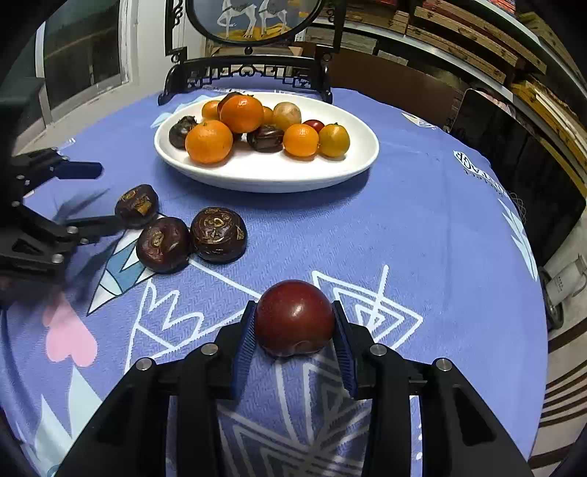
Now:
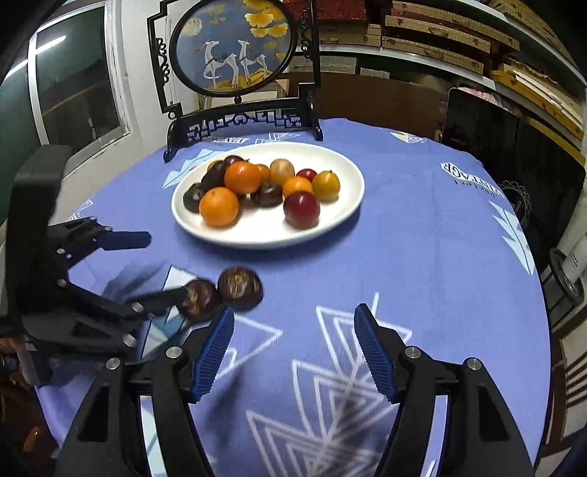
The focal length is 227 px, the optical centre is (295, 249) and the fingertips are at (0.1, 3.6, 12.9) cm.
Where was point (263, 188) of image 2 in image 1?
[263, 129]
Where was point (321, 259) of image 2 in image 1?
[321, 216]
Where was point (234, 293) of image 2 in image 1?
[210, 239]
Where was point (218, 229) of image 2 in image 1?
[204, 166]
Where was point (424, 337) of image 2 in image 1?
[436, 325]
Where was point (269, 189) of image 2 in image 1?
[269, 131]
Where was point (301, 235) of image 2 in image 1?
[301, 181]
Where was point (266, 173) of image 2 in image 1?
[269, 114]
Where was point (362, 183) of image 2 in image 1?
[376, 144]
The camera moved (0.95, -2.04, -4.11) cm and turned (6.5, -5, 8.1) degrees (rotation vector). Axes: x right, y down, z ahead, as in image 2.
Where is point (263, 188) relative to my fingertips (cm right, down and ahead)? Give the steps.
Match in image 1: (263, 129)
Lens distortion: too large to triangulate
Depth ≈ 26.9 cm
Right of the camera ≈ -3.9 cm
Down from the camera ≈ -7.6 cm
Offset = (right, down, depth) - fingertips = (-3.9, -7.6, 26.9) - (0.1, 3.6, 12.9) = (-4.0, -11.2, 14.0) cm
Between the fingers? no
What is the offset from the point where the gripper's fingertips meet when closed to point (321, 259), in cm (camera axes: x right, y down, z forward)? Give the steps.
Match in image 1: (321, 216)
Lens distortion: small
Without the rotation = (321, 216) rotated by (-6.5, 5, -8.1) degrees = (338, 237)
Shift in y = 237 - 259 = -22 px
Pixels from centre = 237 - 249 = -12 px
Depth = (focal length * move down - pixels from centre * move ahead) / shift = (227 * (-2.04) - (-12) * (-4.11)) / (-22) = (-463.08 - 49.32) / (-22) = -512.4 / (-22) = 23.3 cm
Right of the camera = (x - centre x) * depth / focal length = (321 - 295) * 23.3 / 227 = 2.7 cm
Down from the camera = (y - centre y) * depth / focal length = (259 - 249) * 23.3 / 227 = 1.0 cm
Offset = (right, down, depth) - fingertips = (2.7, 1.0, 23.3) - (0.1, 3.6, 12.9) = (2.6, -2.6, 10.4) cm
Between the fingers? no
